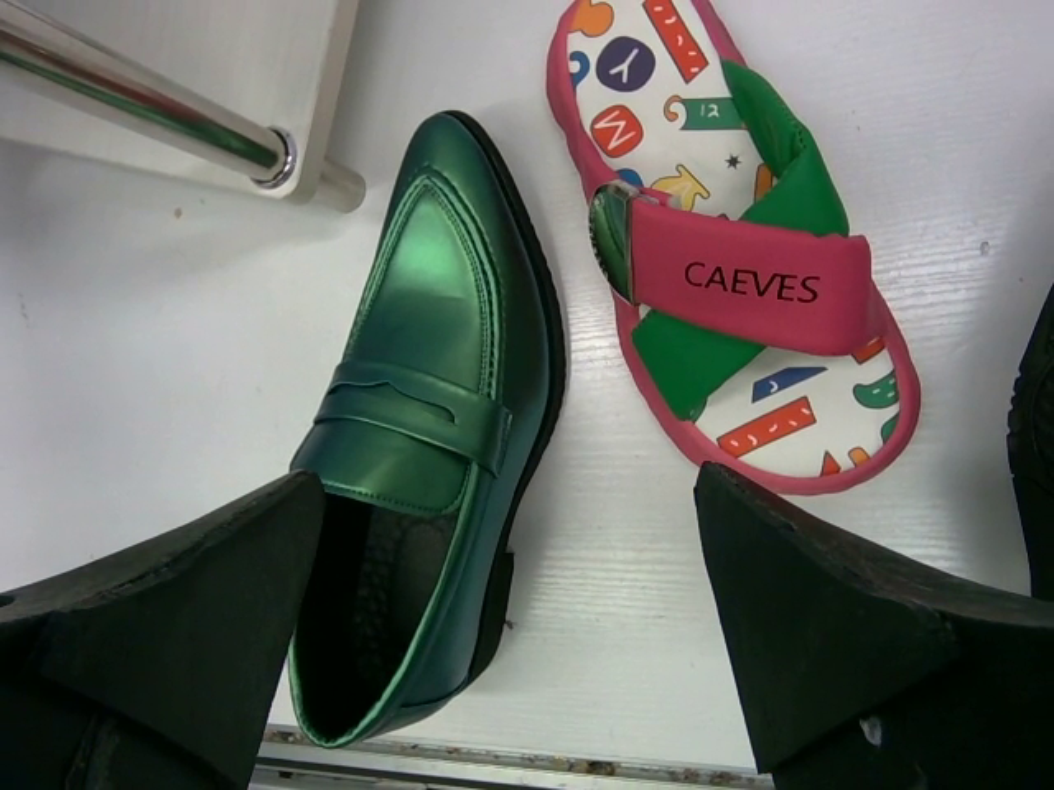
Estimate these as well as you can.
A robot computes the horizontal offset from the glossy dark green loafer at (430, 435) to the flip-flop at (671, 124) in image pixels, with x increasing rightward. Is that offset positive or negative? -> positive
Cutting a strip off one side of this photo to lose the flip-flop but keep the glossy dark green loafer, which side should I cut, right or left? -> right
